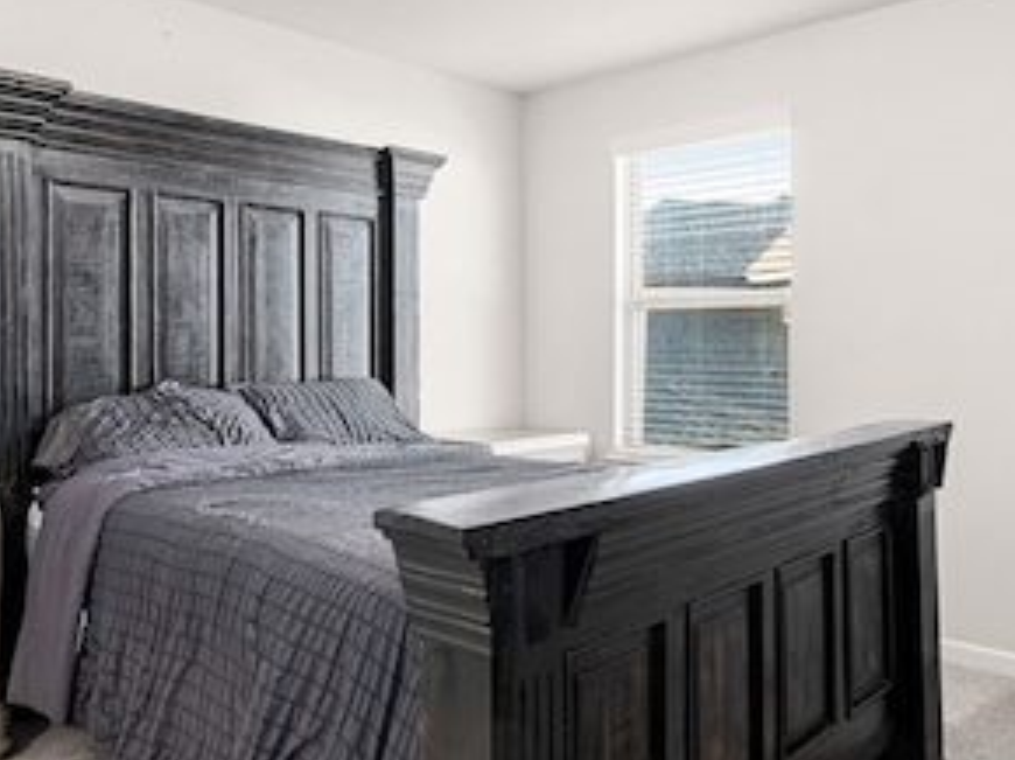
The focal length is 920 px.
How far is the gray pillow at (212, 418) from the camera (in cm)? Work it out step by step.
Opposite edges: (149, 391), (276, 440)
Physical size ≈ 45.2 cm
Size in the image = √((276 − 149)² + (440 − 391)²) = 136 px
Depth = focal length × physical size / size in the image = 920 × 45.2 / 136 = 305.8 cm
